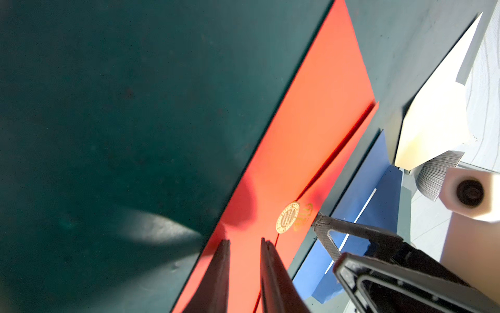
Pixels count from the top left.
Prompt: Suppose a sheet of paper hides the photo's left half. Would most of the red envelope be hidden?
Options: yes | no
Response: no

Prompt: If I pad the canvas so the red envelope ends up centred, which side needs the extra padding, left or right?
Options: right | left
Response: right

